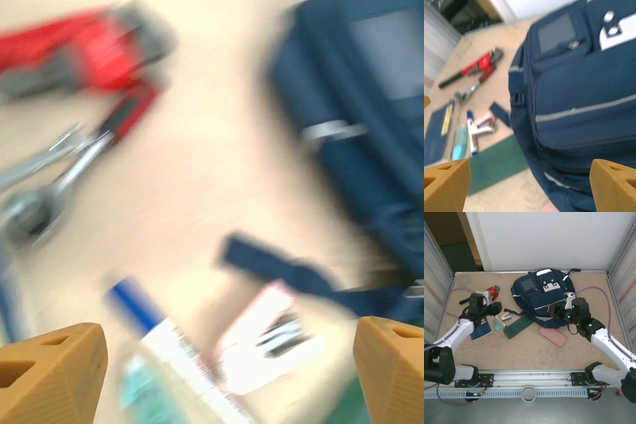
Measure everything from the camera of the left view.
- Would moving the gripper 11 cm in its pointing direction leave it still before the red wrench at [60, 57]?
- Yes.
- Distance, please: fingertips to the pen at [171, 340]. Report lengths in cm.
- 11.6 cm.
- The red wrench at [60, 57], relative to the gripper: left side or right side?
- Left.
